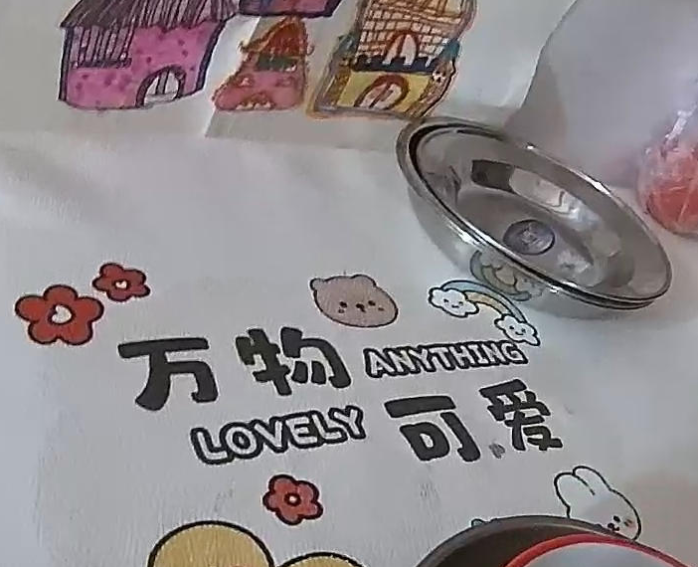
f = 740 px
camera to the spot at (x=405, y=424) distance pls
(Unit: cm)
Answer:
27.7
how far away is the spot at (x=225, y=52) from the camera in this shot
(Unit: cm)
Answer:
36.3
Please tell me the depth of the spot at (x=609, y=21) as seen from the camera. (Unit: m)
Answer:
0.459
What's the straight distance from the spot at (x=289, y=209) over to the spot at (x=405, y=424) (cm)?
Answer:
13.3
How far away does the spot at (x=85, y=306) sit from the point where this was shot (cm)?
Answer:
26.4
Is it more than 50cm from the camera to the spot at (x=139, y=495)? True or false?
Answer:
false
